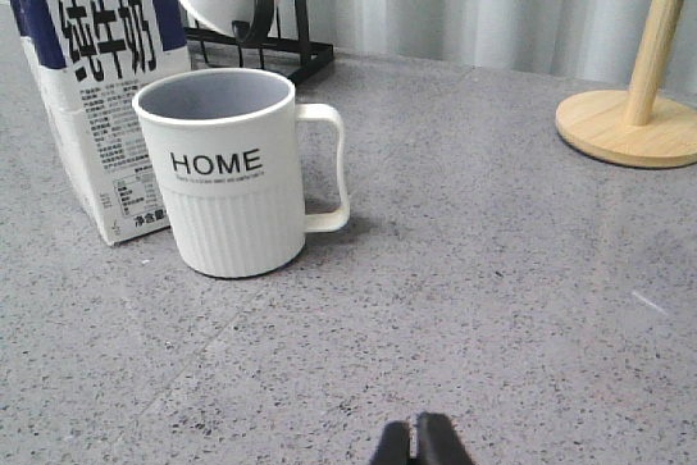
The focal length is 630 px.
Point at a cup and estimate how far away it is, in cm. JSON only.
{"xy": [237, 173], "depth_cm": 31.6}
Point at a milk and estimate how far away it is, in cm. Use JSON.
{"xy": [104, 115], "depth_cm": 34.1}
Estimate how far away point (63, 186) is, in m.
0.46
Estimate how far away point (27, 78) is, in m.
0.65
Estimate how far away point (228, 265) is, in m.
0.35
